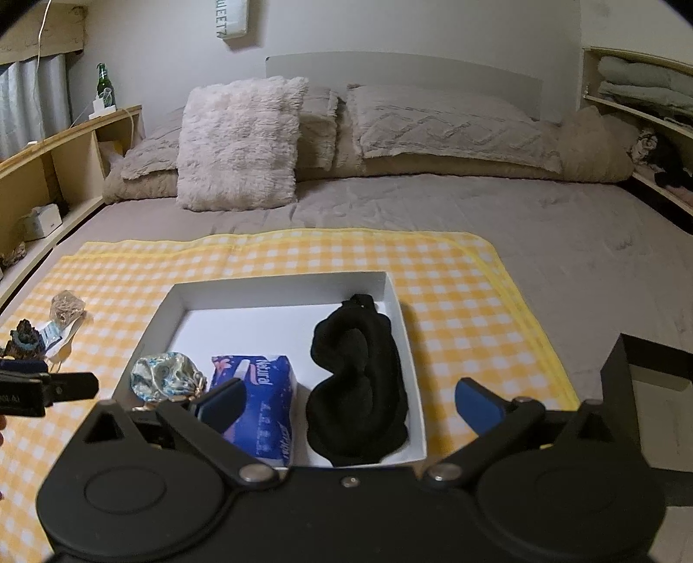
Please tell me whether pixel <359, 234> or pixel <155, 73> is farther from the camera. pixel <155, 73>
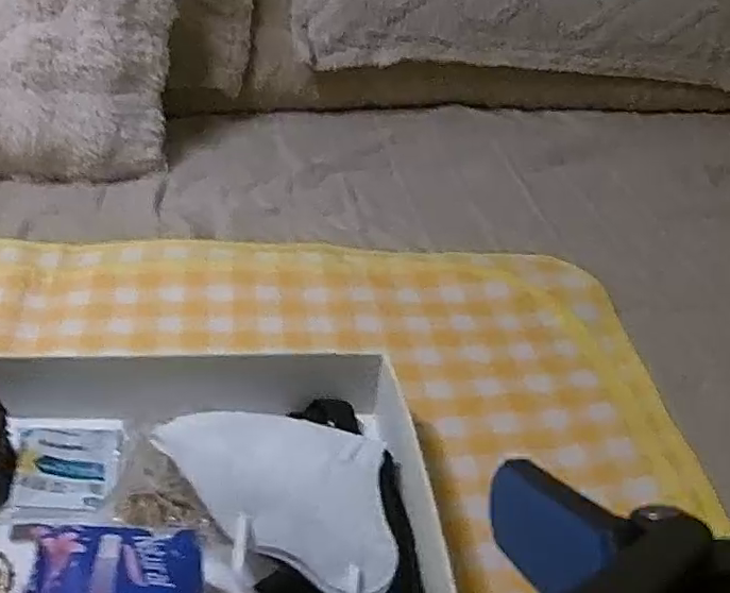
Please tell me whether pixel <559, 67> or pixel <656, 280> is farther from the camera. pixel <559, 67>
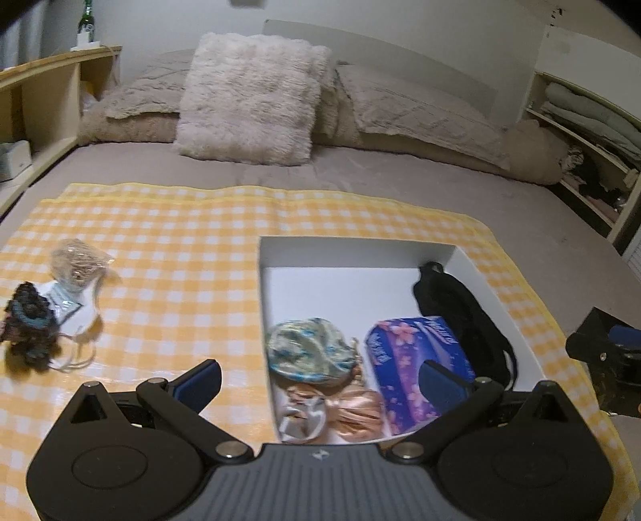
Please tell me whether pixel <341, 79> or pixel <122, 433> is farther from the camera. pixel <341, 79>
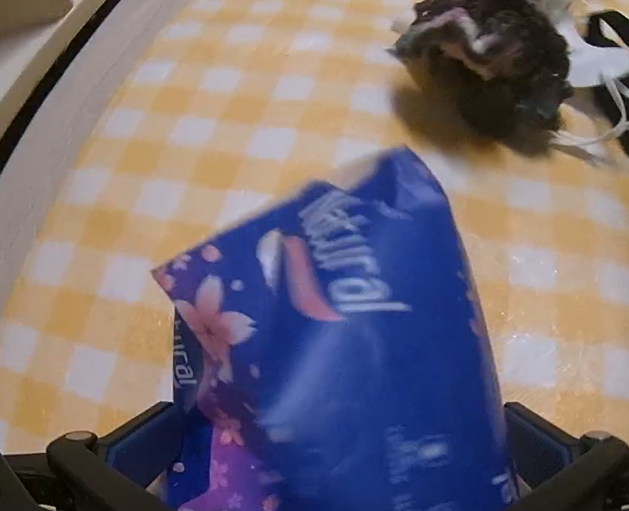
Please tell me whether pixel <139, 202> or pixel <112, 41> is farther from the camera. pixel <112, 41>
